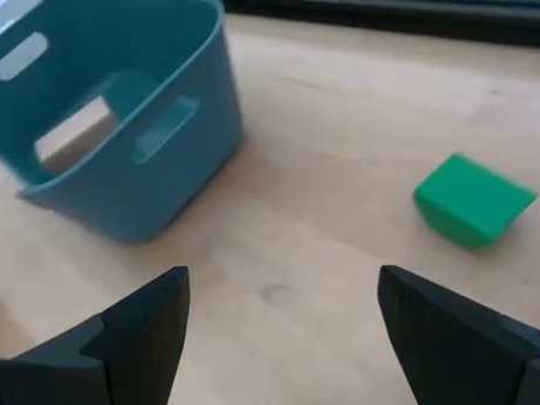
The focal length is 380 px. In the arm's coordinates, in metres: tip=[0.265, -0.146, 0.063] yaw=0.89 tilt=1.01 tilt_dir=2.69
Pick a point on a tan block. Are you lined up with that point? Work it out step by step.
Tan block: pixel (77, 130)
Going straight down, the gripper lands at: (327, 348)
Error right in the picture ≈ -0.151 m
Error up in the picture ≈ 0.155 m
Picture right, in the arm's axes = (cos(yaw), sin(yaw)) = (cos(0.89), sin(0.89)) = (0.629, 0.777)
Picture up, in the arm's axes = (-sin(yaw), cos(yaw)) = (-0.777, 0.629)
Move = error right × picture right + error up × picture up = -0.151 × (0.629, 0.777) + 0.155 × (-0.777, 0.629) = (-0.215, -0.020) m
New position = tip + move = (0.265, -0.146) + (-0.215, -0.020) = (0.050, -0.166) m
Distance to move = √((-0.215)² + (-0.020)²) = 0.216 m
Lined up (within 0.02 m)? 0.216 ≥ 0.02, so no
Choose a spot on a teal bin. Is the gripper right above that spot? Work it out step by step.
Teal bin: pixel (185, 130)
Going straight down, the gripper lands at: (327, 348)
Error right in the picture ≈ -0.052 m
Error up in the picture ≈ 0.103 m
Picture right, in the arm's axes = (cos(yaw), sin(yaw)) = (cos(0.89), sin(0.89)) = (0.629, 0.777)
Picture up, in the arm's axes = (-sin(yaw), cos(yaw)) = (-0.777, 0.629)
Move = error right × picture right + error up × picture up = -0.052 × (0.629, 0.777) + 0.103 × (-0.777, 0.629) = (-0.113, 0.024) m
New position = tip + move = (0.265, -0.146) + (-0.113, 0.024) = (0.152, -0.122) m
Distance to move = √((-0.113)² + 0.024²) = 0.116 m
Lined up (within 0.02 m)? 0.116 ≥ 0.02, so no
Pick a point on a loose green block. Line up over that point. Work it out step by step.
Loose green block: pixel (473, 198)
Going straight down, the gripper lands at: (327, 348)
Error right in the picture ≈ 0.071 m
Error up in the picture ≈ 0.050 m
Picture right, in the arm's axes = (cos(yaw), sin(yaw)) = (cos(0.89), sin(0.89)) = (0.629, 0.777)
Picture up, in the arm's axes = (-sin(yaw), cos(yaw)) = (-0.777, 0.629)
Move = error right × picture right + error up × picture up = 0.071 × (0.629, 0.777) + 0.050 × (-0.777, 0.629) = (0.006, 0.087) m
New position = tip + move = (0.265, -0.146) + (0.006, 0.087) = (0.271, -0.059) m
Distance to move = √(0.006² + 0.087²) = 0.087 m
Already lined up (within 0.02 m)? 0.087 ≥ 0.02, so no
